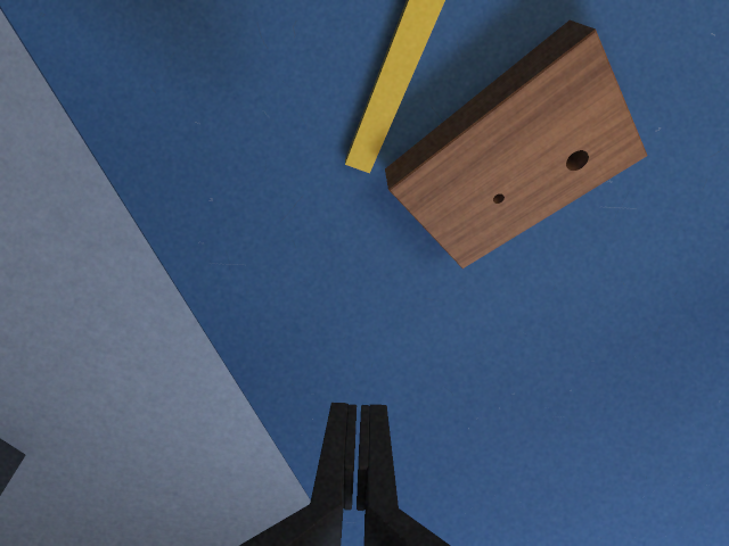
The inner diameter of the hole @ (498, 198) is 0.4cm.
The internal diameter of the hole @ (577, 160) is 0.7cm.
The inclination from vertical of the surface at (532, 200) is 90 deg.
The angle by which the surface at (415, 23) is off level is 0 deg.
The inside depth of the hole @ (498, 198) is 0.4cm.
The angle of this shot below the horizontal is 50 deg.
